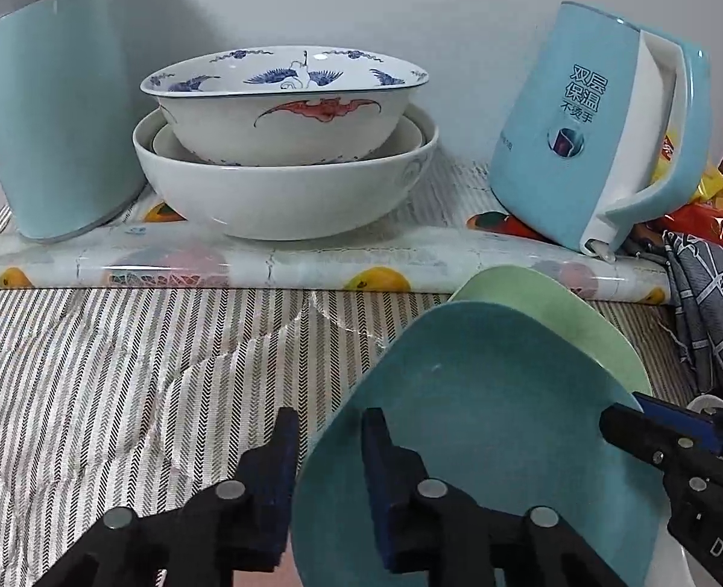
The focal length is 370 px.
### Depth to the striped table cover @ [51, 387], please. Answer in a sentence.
The striped table cover @ [51, 387] is at a depth of 0.148 m.

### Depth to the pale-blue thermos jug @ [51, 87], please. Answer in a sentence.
The pale-blue thermos jug @ [51, 87] is at a depth of 0.144 m.

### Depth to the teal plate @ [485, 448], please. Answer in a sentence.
The teal plate @ [485, 448] is at a depth of 0.136 m.

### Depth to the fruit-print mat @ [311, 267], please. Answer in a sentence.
The fruit-print mat @ [311, 267] is at a depth of 0.204 m.

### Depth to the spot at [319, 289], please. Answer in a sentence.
The spot at [319, 289] is at a depth of 0.212 m.

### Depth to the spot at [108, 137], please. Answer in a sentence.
The spot at [108, 137] is at a depth of 0.203 m.

